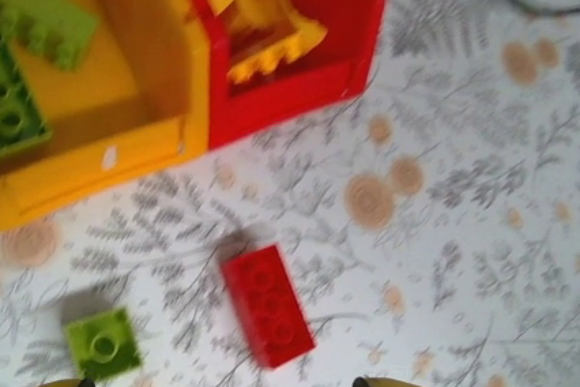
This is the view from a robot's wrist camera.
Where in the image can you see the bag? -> Not in this picture
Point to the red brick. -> [267, 304]
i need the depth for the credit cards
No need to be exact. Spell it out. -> Not in the image
